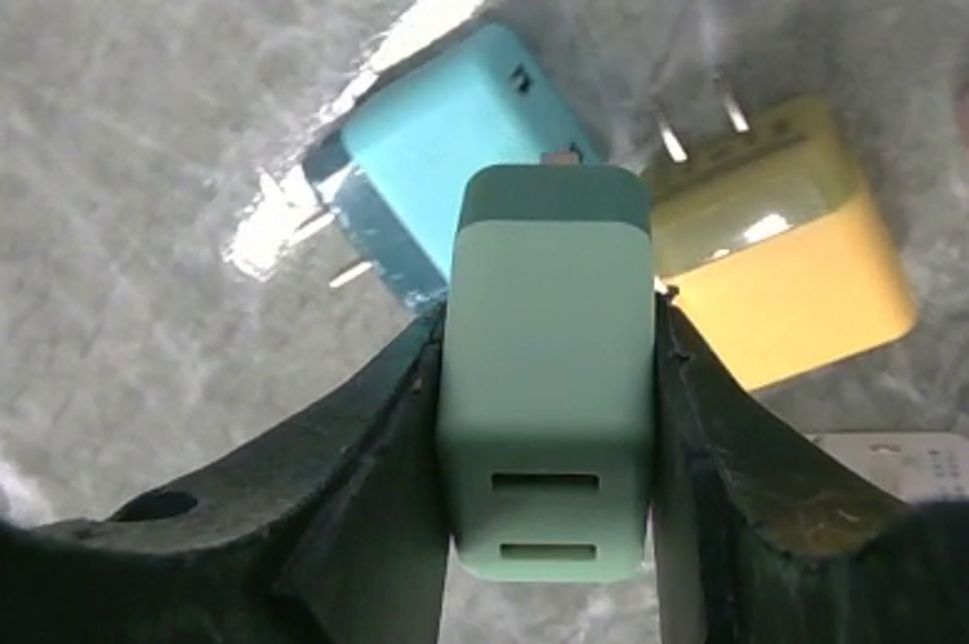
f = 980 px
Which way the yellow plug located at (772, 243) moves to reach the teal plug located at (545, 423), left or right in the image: left.
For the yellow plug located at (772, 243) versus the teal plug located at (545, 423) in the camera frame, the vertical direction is up.
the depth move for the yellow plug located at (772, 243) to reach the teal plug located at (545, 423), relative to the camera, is closer
